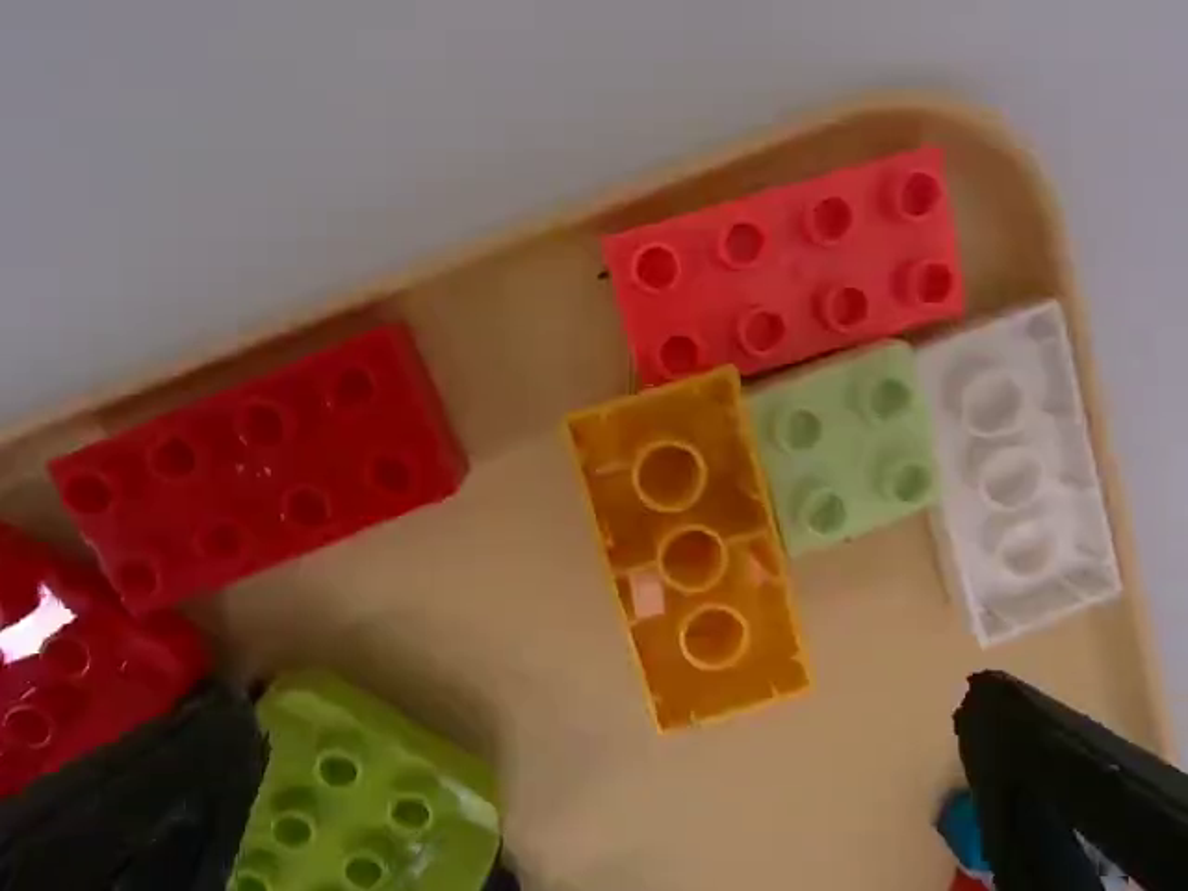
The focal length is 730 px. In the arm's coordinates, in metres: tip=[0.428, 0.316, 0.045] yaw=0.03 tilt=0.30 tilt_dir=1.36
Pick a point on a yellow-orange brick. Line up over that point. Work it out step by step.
Yellow-orange brick: pixel (691, 559)
Where the gripper would land: (592, 567)
Error right in the picture: about 0.017 m
Error up in the picture: about 0.008 m
Picture right, in the arm's axes = (cos(yaw), sin(yaw)) = (cos(0.03), sin(0.03)) = (1.000, 0.030)
Picture up, in the arm's axes = (-sin(yaw), cos(yaw)) = (-0.030, 1.000)
Move = error right * picture right + error up * picture up = 0.017 * (1.000, 0.030) + 0.008 * (-0.030, 1.000) = (0.017, 0.009) m
Target = tip + move = (0.428, 0.316) + (0.017, 0.009) = (0.445, 0.325) m
Length of the move = sqrt(0.017^2 + 0.009^2) = 0.019 m
Already lined up (within 0.02 m)? 0.019 < 0.02, so yes
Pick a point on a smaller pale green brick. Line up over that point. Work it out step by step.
Smaller pale green brick: pixel (845, 448)
Where the gripper would land: (592, 567)
Error right in the picture: about 0.047 m
Error up in the picture: about 0.028 m
Picture right, in the arm's axes = (cos(yaw), sin(yaw)) = (cos(0.03), sin(0.03)) = (1.000, 0.030)
Picture up, in the arm's axes = (-sin(yaw), cos(yaw)) = (-0.030, 1.000)
Move = error right * picture right + error up * picture up = 0.047 * (1.000, 0.030) + 0.028 * (-0.030, 1.000) = (0.046, 0.029) m
Target = tip + move = (0.428, 0.316) + (0.046, 0.029) = (0.474, 0.345) m
Length of the move = sqrt(0.046^2 + 0.029^2) = 0.054 m
Already lined up (within 0.02 m)? 0.054 >= 0.02, so no
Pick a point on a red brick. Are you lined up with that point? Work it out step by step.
Red brick: pixel (799, 260)
Where the gripper would land: (592, 567)
Error right in the picture: about 0.039 m
Error up in the picture: about 0.063 m
Picture right, in the arm's axes = (cos(yaw), sin(yaw)) = (cos(0.03), sin(0.03)) = (1.000, 0.030)
Picture up, in the arm's axes = (-sin(yaw), cos(yaw)) = (-0.030, 1.000)
Move = error right * picture right + error up * picture up = 0.039 * (1.000, 0.030) + 0.063 * (-0.030, 1.000) = (0.037, 0.064) m
Target = tip + move = (0.428, 0.316) + (0.037, 0.064) = (0.465, 0.380) m
Length of the move = sqrt(0.037^2 + 0.064^2) = 0.074 m
Lined up (within 0.02 m)? 0.074 >= 0.02, so no
